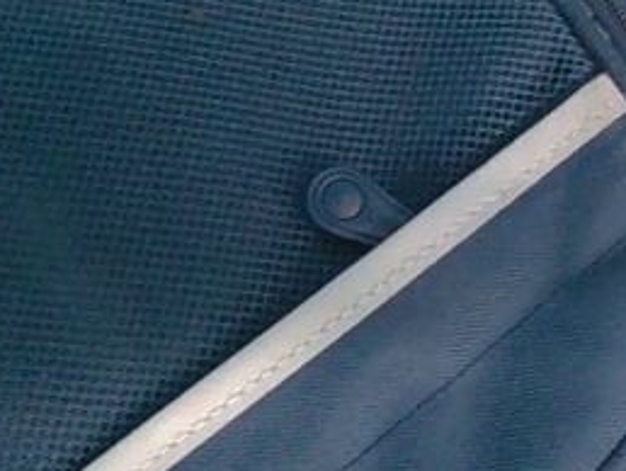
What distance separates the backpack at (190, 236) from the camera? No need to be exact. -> 185 millimeters.
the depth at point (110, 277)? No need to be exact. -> 182 millimeters.
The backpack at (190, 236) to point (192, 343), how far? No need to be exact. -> 20 millimeters.
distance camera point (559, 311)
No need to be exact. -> 187 millimeters.
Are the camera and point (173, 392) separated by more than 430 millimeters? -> Nope.
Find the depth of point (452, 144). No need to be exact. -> 191 millimeters.
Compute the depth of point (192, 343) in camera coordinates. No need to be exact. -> 182 millimeters.
